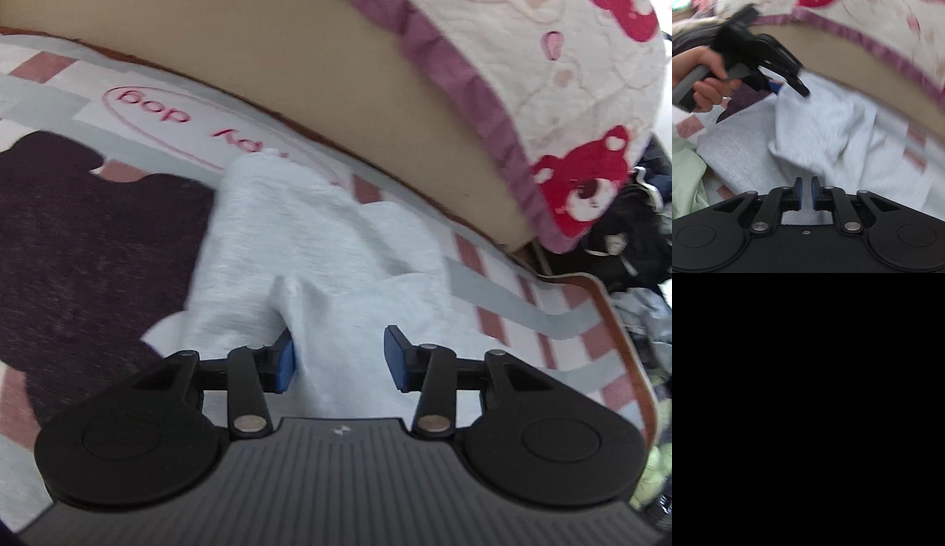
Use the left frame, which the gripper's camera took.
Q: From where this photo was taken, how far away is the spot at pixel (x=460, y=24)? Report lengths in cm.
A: 19.5cm
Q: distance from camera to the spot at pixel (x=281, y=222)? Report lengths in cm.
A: 21.2cm
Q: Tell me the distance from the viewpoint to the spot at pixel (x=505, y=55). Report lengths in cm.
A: 20.7cm
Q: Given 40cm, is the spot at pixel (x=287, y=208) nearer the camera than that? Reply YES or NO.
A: YES
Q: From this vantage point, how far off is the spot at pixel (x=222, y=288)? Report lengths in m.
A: 0.167m
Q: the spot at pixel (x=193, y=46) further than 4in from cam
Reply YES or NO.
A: YES
